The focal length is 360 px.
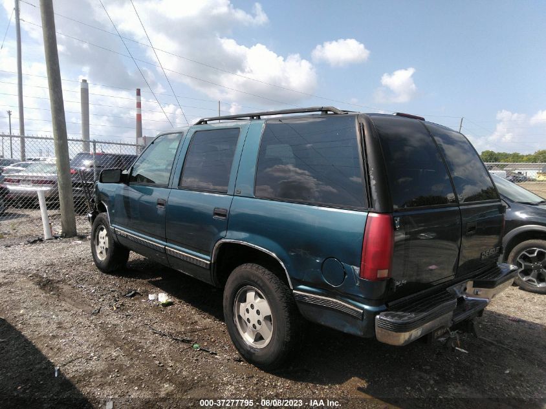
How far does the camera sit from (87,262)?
5659 mm

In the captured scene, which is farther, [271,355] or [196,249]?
[196,249]

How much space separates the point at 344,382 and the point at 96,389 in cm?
184

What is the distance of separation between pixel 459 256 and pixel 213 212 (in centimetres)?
204

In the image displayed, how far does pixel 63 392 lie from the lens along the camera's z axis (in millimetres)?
2542

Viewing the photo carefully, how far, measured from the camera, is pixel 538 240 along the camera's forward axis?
489cm

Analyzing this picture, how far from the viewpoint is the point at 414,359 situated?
3142 mm

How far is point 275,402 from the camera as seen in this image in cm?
251

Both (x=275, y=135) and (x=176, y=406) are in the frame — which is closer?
(x=176, y=406)

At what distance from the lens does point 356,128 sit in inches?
95.9

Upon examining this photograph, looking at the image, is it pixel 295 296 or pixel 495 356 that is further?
pixel 495 356

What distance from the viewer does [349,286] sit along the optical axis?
7.41 feet

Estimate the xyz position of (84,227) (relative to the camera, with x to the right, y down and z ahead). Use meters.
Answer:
(-4.46, 0.53, 8.43)

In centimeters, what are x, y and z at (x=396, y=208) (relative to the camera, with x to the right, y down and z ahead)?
(78, 2, 226)

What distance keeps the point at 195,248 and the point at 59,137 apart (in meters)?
5.17

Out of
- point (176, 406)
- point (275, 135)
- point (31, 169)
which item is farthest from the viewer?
point (31, 169)

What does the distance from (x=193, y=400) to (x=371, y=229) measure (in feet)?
5.64

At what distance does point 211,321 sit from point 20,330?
181 cm

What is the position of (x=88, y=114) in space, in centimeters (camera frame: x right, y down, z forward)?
(-2168, -1056, 4186)

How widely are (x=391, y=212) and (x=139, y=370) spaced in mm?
2285

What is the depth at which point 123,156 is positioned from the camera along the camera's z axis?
1118 centimetres

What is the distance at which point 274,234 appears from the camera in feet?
8.66

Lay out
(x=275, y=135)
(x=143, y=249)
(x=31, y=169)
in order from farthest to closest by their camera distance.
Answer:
(x=31, y=169), (x=143, y=249), (x=275, y=135)
